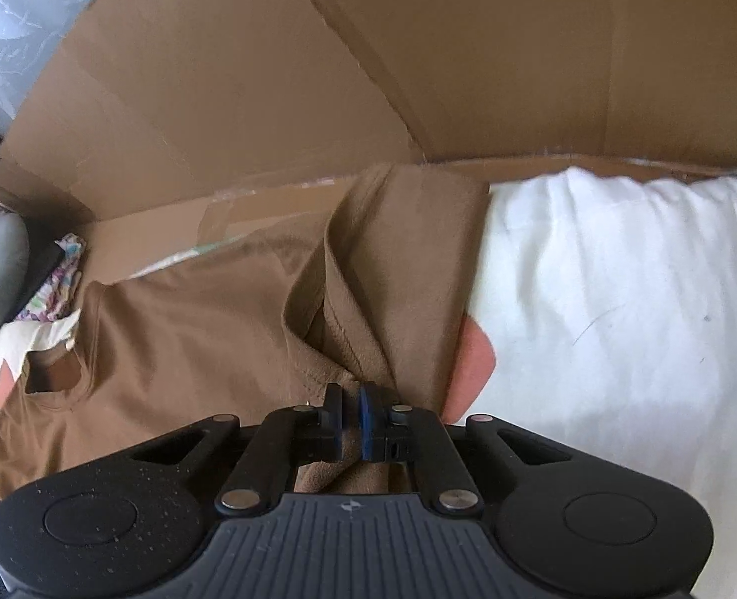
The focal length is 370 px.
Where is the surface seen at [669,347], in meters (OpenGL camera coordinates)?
(0.131, -0.020, -0.120)

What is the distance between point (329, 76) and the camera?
0.607ft

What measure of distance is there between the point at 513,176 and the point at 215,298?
0.688 ft

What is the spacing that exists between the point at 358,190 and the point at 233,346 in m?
0.121

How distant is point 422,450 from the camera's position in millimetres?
75

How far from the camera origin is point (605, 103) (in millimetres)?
149

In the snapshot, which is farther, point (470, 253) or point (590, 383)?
point (470, 253)

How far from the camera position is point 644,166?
17.5cm

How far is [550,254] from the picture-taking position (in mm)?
172

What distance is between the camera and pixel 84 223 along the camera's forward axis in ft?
1.659

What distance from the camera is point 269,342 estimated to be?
0.669ft

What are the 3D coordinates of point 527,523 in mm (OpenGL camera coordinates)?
(26, -36, -47)

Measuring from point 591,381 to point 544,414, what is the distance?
26 mm

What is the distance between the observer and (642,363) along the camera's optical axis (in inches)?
5.06

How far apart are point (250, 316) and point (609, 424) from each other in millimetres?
202

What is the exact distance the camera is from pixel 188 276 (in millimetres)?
253

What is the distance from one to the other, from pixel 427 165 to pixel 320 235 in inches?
3.87

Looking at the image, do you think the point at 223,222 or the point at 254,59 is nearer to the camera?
the point at 254,59

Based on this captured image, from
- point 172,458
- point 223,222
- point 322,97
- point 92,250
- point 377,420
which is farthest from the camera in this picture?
point 92,250

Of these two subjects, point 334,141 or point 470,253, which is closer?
point 470,253

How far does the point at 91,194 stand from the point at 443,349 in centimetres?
50.9

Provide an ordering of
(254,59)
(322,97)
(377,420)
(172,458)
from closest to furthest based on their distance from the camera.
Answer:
(172,458)
(377,420)
(254,59)
(322,97)

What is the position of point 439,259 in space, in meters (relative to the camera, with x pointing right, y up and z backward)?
(0.035, 0.020, -0.180)
